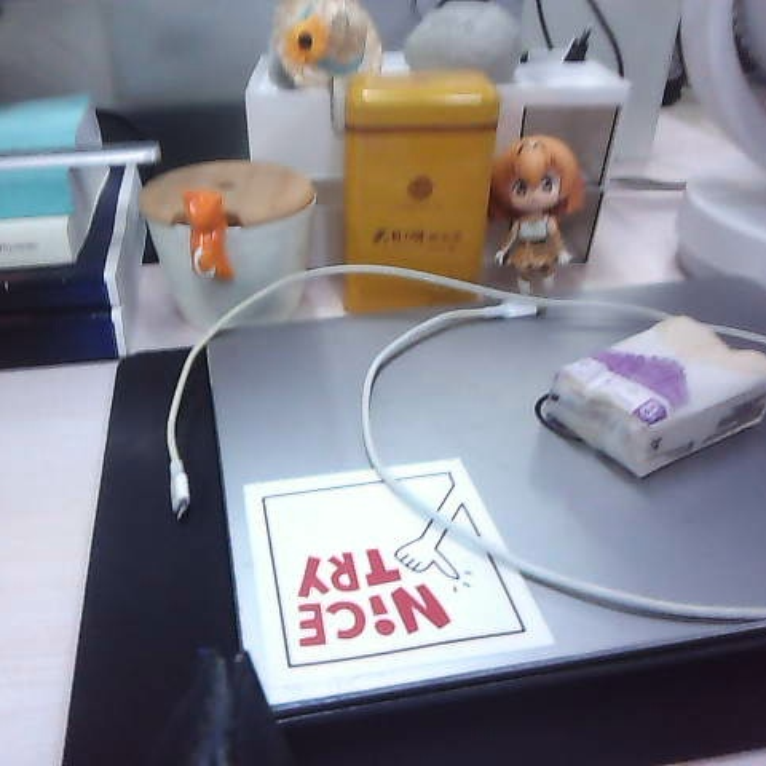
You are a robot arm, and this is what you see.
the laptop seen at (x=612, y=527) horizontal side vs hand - Right.
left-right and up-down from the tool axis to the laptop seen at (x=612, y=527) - Right 12 centimeters, down 10 centimeters.
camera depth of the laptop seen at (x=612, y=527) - 27 centimeters.
